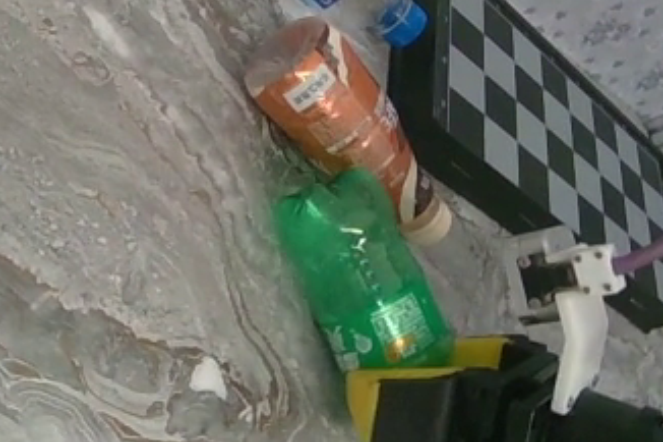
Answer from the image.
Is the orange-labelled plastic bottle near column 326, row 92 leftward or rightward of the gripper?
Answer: right
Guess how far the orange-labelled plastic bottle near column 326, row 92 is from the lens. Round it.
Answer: 43 cm
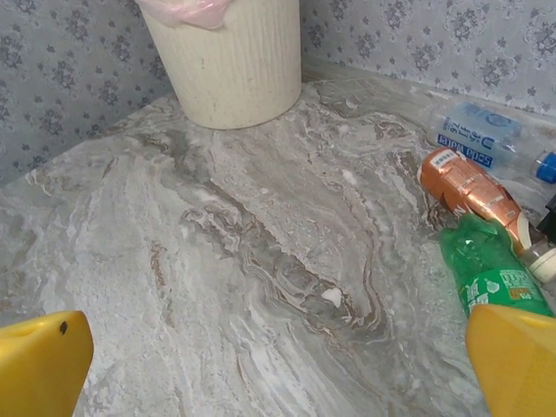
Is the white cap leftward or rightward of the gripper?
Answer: right
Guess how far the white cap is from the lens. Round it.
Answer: 34 cm
